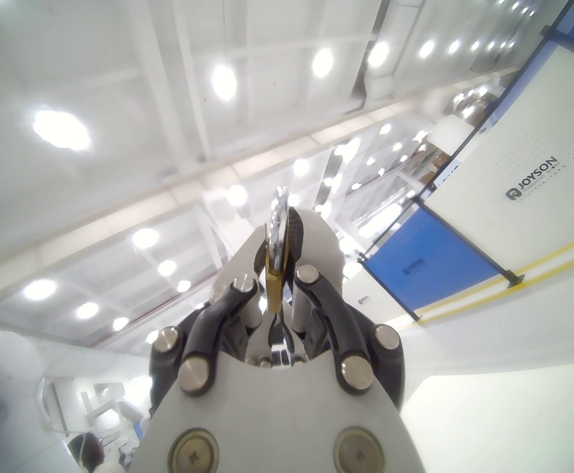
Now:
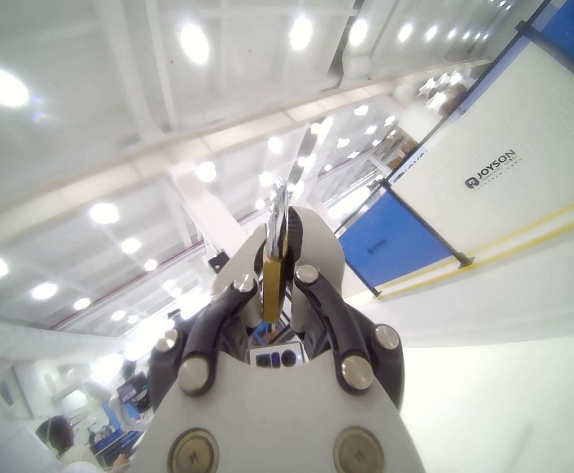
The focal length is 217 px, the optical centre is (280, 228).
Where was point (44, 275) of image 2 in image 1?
[87, 296]
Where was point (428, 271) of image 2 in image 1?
[473, 293]
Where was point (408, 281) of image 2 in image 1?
[451, 304]
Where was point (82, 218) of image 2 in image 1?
[124, 243]
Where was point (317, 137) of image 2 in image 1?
[343, 157]
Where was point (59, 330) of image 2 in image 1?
[98, 349]
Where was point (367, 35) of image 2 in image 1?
[387, 56]
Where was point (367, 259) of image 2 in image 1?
[403, 280]
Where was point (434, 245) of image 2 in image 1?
[478, 263]
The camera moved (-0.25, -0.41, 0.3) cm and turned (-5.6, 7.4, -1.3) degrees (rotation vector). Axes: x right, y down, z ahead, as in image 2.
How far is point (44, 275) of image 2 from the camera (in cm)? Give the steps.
Match in image 1: (87, 296)
Lens distortion: too large to triangulate
Depth ≈ 316.9 cm
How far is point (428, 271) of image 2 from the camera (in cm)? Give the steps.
Match in image 1: (473, 293)
Lens distortion: too large to triangulate
Depth ≈ 248.1 cm
